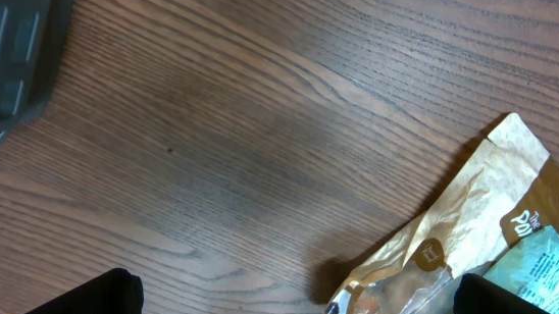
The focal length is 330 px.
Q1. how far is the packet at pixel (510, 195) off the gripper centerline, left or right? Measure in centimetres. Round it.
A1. right by 15

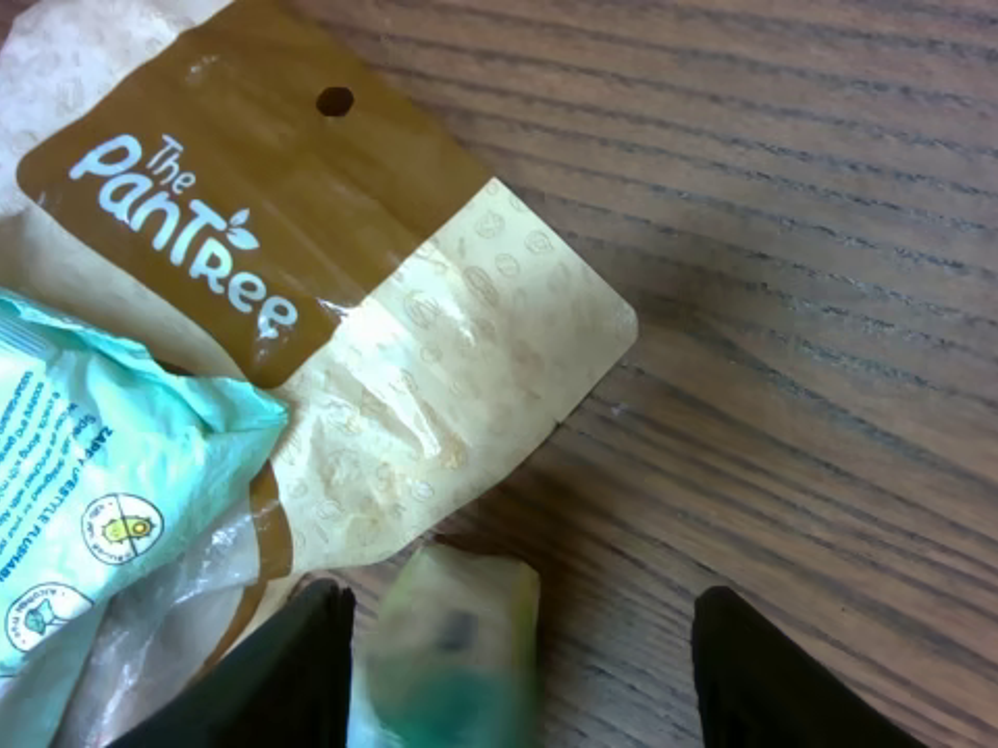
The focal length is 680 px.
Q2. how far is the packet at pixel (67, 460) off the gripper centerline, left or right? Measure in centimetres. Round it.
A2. left by 8

